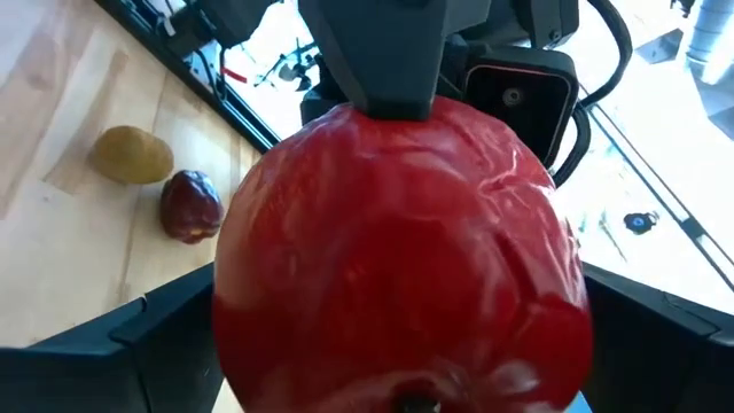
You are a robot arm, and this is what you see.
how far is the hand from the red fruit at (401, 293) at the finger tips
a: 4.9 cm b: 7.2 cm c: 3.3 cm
a: 4.9 cm
